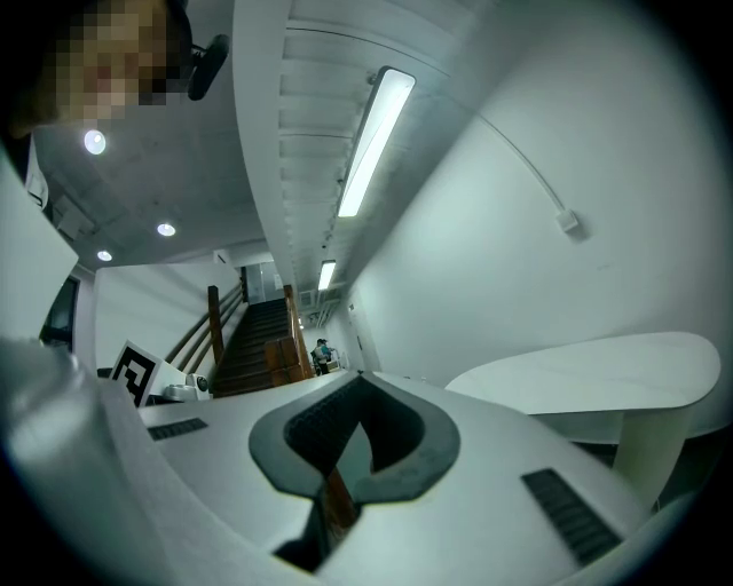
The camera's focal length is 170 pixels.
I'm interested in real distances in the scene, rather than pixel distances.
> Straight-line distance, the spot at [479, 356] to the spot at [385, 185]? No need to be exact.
roughly 1.9 m
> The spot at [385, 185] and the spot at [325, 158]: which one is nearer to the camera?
the spot at [325, 158]
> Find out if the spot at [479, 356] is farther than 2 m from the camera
no
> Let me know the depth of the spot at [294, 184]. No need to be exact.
roughly 1.4 m
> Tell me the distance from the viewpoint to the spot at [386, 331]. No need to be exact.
roughly 2.5 m
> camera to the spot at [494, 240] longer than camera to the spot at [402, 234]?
no
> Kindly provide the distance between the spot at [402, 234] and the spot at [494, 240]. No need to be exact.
roughly 1.0 m
